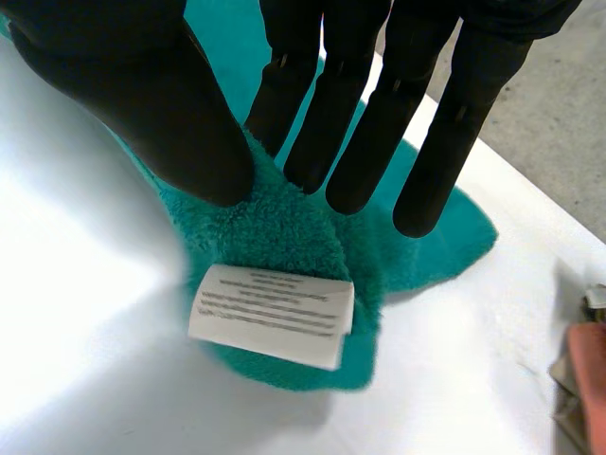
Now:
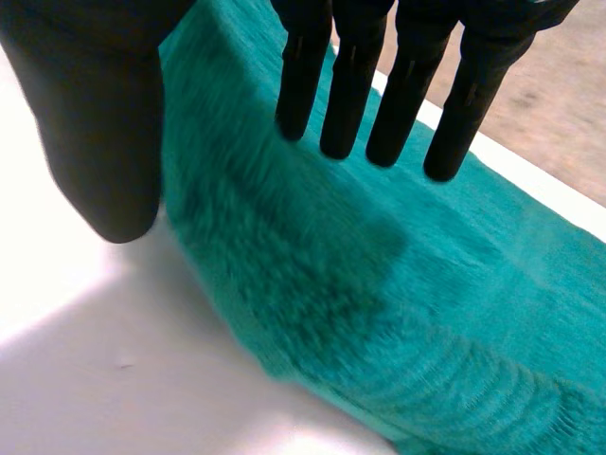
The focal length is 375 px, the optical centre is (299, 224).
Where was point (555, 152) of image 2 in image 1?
[523, 147]
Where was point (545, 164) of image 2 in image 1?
[513, 158]
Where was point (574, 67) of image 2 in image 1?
[550, 65]
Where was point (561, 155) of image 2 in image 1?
[529, 152]
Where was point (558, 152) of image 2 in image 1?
[526, 147]
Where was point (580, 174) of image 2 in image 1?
[544, 172]
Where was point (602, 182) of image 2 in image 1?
[563, 182]
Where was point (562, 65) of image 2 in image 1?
[540, 62]
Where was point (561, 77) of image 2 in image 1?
[538, 73]
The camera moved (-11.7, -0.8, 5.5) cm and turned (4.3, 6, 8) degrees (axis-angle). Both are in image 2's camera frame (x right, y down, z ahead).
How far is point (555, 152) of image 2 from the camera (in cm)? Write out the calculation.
In image 1: (523, 147)
Lens distortion: small
Without the rotation = (523, 147) rotated by (-4.3, -6, -8) degrees = (460, 153)
Disparity in x = 460 - 555 = -95 px
Pixels from centre = 460 - 299 = 161 px
Depth = (focal length × move right - pixels from centre × move ahead) / disparity = (375 × (-11.7) - 161 × 5.5) / (-95) = (-4387.5 - 885.5) / (-95) = -5273 / (-95) = 55.5 cm
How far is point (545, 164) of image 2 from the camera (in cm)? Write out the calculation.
In image 1: (513, 158)
Lens distortion: small
Without the rotation = (513, 158) rotated by (-4.3, -6, -8) degrees = (453, 165)
Disparity in x = 453 - 545 = -92 px
Pixels from centre = 453 - 299 = 154 px
Depth = (focal length × move right - pixels from centre × move ahead) / disparity = (375 × (-11.7) - 154 × 5.5) / (-92) = (-4387.5 - 847) / (-92) = -5234.5 / (-92) = 56.9 cm
